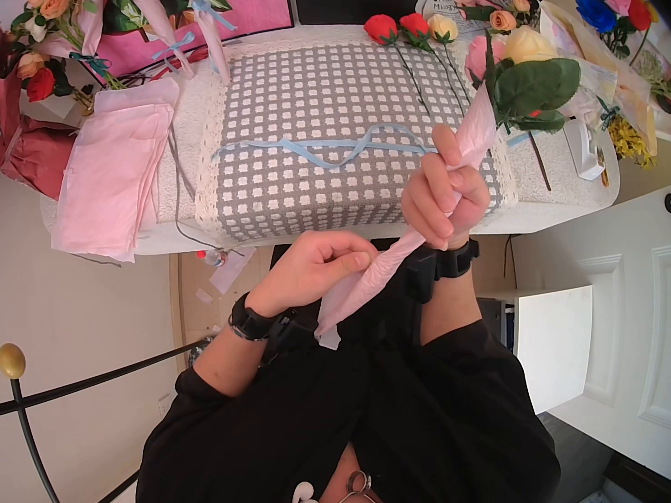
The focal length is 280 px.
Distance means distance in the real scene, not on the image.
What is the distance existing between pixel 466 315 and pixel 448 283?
2.19 inches

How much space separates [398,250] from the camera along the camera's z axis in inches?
10.39

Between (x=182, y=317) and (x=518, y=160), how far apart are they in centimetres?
141.0

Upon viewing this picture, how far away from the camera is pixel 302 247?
0.272 meters

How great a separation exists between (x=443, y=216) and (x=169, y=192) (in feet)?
1.213

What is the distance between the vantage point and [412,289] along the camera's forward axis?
1.010ft

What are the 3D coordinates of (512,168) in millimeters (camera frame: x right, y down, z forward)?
(286, -134, 370)

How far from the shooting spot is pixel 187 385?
318mm

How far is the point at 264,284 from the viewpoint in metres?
0.286

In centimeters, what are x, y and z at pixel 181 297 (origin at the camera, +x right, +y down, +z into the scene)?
(-75.1, 22.3, 121.5)

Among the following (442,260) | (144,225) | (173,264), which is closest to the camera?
(442,260)

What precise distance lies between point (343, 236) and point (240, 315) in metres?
0.140

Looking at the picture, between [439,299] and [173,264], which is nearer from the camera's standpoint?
[439,299]

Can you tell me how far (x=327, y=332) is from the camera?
0.333 m

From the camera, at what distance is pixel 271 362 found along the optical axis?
1.253 ft

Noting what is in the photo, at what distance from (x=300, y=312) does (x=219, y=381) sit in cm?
14.1

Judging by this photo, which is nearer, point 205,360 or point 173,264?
point 205,360

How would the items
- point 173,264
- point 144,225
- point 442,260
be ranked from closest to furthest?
point 442,260 → point 144,225 → point 173,264

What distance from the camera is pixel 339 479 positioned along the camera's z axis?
0.548ft

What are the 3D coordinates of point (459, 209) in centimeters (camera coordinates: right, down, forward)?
(11.6, -4.0, 24.2)

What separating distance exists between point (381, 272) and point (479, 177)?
0.438 ft

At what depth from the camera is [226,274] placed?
4.040 feet
